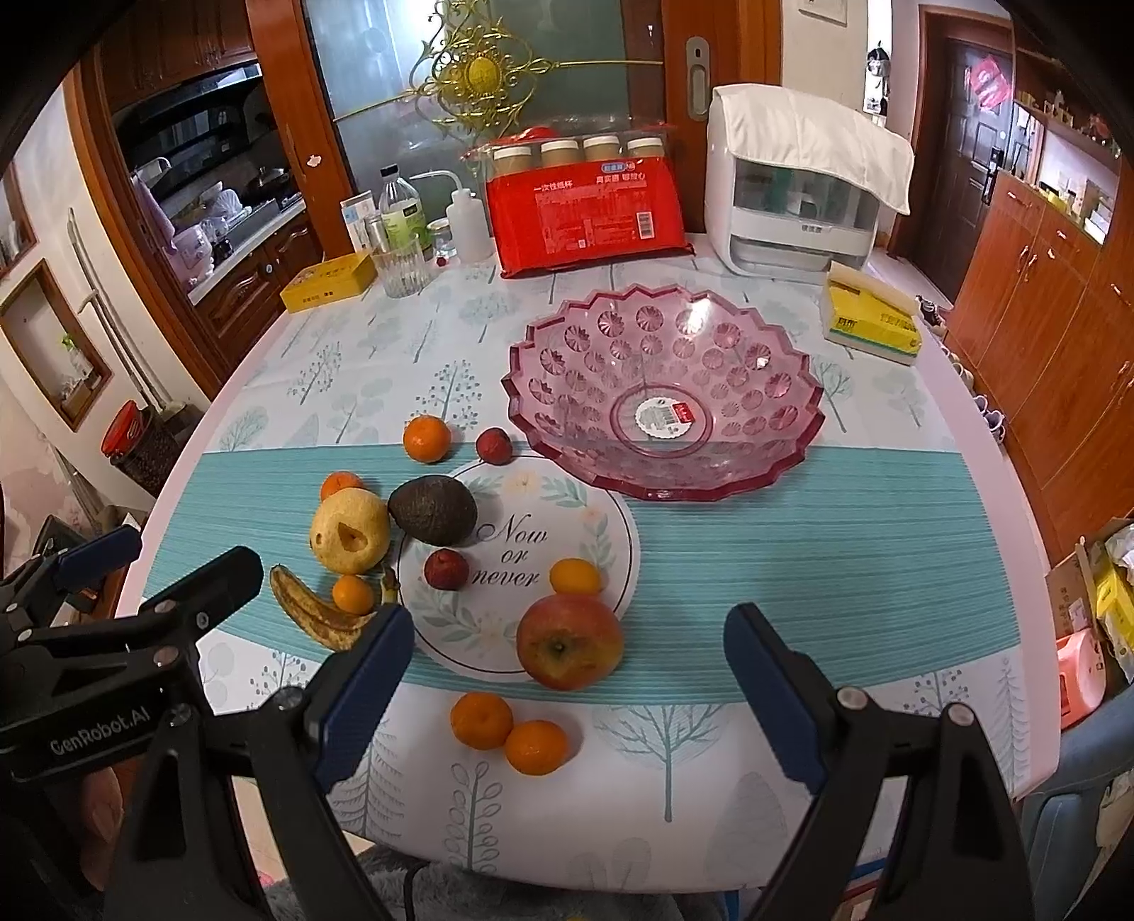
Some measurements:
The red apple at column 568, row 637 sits 0.244m from the camera.
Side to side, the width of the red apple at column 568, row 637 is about 0.066m.
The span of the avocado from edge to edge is 0.054m.
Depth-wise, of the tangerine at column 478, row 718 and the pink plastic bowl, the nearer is the tangerine.
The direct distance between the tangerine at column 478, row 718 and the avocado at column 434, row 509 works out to 0.156m.
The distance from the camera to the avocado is 0.317m.
